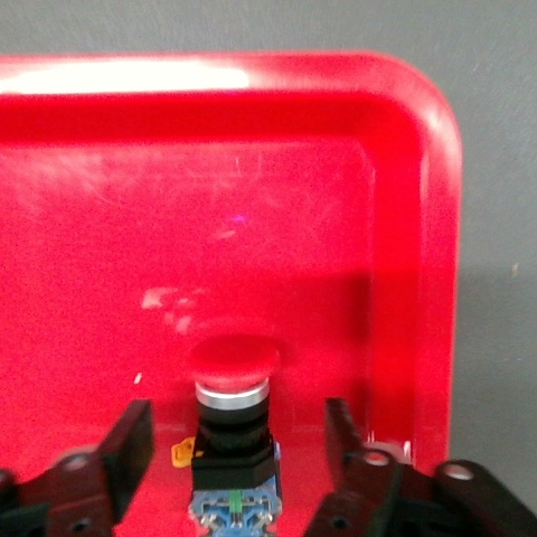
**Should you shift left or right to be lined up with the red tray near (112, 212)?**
Left

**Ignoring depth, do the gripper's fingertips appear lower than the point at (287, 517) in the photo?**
No

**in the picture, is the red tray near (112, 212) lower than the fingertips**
No

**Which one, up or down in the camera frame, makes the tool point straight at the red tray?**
Up

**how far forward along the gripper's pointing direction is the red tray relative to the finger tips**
Approximately 1.9 centimetres

